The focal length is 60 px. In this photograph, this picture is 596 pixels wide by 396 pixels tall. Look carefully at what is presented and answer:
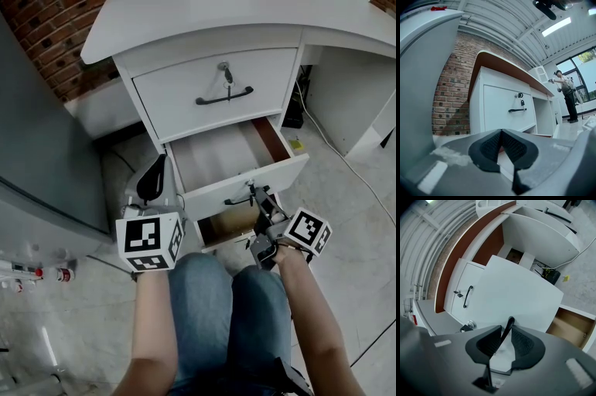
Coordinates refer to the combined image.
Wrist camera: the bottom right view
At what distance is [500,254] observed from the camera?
624mm

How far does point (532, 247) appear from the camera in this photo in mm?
417

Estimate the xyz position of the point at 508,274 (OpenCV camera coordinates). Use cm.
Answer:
(2.0, -4.4, 10.4)

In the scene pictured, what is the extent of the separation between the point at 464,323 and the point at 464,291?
19.6cm

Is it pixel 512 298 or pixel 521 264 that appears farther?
pixel 521 264

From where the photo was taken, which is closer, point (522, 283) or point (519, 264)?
point (522, 283)

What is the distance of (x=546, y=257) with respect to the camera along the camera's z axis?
425mm

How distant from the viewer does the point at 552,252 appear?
310 mm

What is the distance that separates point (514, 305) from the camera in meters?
0.106

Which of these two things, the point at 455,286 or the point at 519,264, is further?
the point at 519,264

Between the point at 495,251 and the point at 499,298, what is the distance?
2.215 feet

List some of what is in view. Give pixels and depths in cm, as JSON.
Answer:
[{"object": "handle", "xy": [510, 324], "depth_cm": 10.2}]

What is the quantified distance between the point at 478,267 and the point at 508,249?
0.628m

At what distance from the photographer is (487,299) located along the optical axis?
0.365 feet

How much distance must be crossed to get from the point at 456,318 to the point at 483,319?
0.294 meters

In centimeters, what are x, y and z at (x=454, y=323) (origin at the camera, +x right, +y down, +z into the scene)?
(-53.3, 30.9, 59.7)

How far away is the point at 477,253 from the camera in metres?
0.318

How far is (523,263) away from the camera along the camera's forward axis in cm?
57.4
